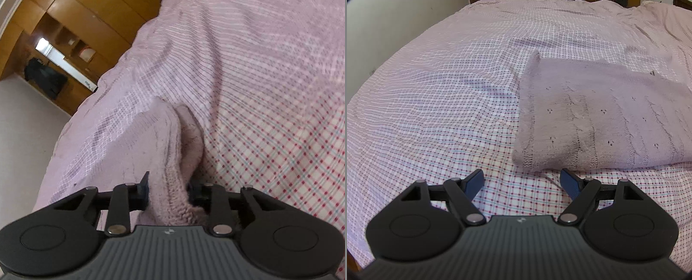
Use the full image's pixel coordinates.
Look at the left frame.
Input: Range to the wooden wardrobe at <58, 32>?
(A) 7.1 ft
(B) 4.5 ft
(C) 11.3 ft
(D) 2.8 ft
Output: (A) 7.1 ft
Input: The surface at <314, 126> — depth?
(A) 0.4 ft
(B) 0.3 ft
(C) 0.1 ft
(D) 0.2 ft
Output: (B) 0.3 ft
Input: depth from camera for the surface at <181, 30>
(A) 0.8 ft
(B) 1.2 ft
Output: (B) 1.2 ft
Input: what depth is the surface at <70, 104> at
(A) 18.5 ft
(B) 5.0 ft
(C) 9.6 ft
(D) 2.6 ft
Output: (C) 9.6 ft
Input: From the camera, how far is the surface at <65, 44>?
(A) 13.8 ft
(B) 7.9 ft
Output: (B) 7.9 ft
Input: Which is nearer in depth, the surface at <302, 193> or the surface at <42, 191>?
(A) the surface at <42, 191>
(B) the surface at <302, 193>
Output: (B) the surface at <302, 193>
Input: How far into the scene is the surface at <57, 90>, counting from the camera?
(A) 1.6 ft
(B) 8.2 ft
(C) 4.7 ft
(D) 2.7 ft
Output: (B) 8.2 ft
